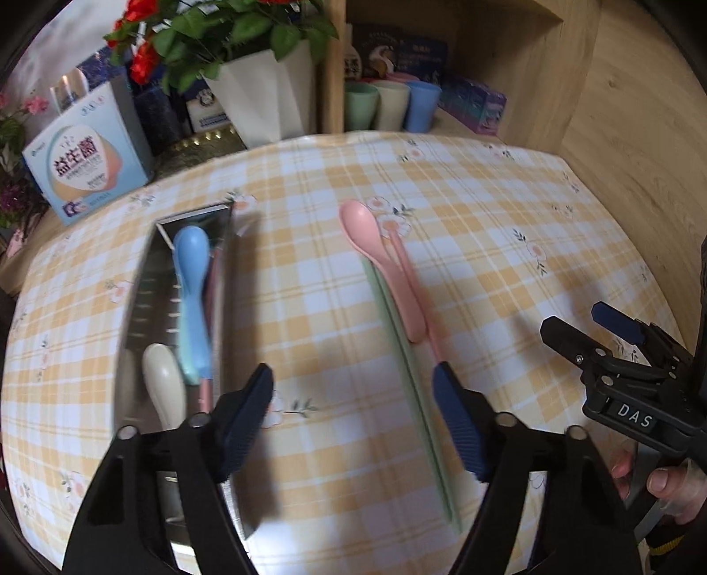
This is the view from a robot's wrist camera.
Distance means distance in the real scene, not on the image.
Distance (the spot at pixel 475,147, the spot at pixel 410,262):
13.0 inches.
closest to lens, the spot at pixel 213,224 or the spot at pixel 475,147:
The spot at pixel 213,224.
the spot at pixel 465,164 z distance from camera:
14.4 inches.
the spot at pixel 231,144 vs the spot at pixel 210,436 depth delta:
14.6 inches.
